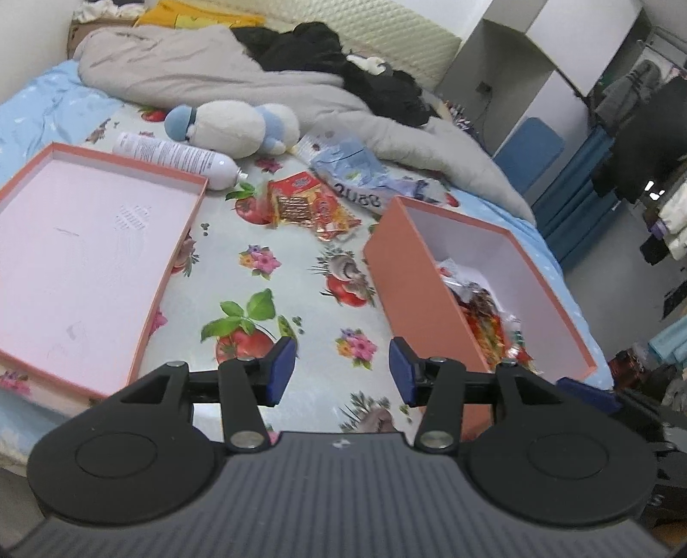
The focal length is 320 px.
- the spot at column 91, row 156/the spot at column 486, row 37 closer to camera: The spot at column 91, row 156
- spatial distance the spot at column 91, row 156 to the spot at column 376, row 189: 51.0 cm
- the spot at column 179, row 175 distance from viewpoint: 42.9 cm
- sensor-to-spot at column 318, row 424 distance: 30.6 cm
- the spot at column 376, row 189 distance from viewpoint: 58.1 cm
